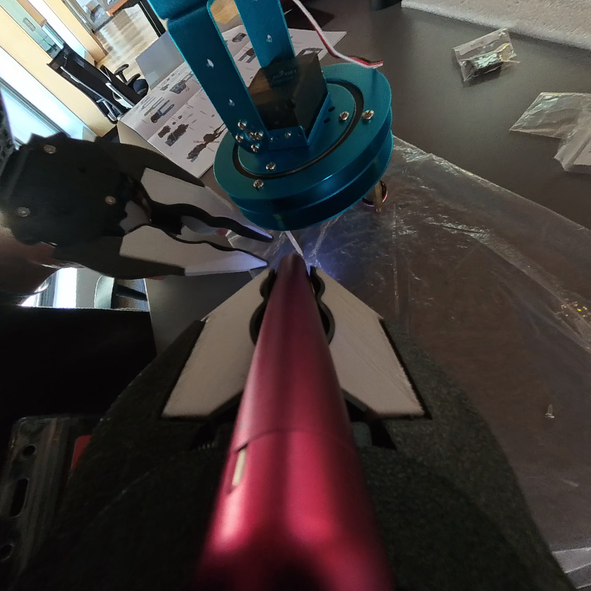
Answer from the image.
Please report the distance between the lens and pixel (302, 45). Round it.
37 centimetres

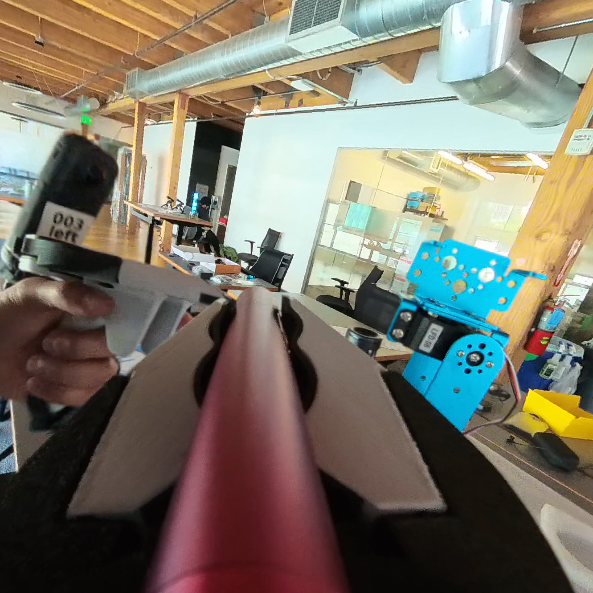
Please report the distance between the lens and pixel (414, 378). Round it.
24 centimetres

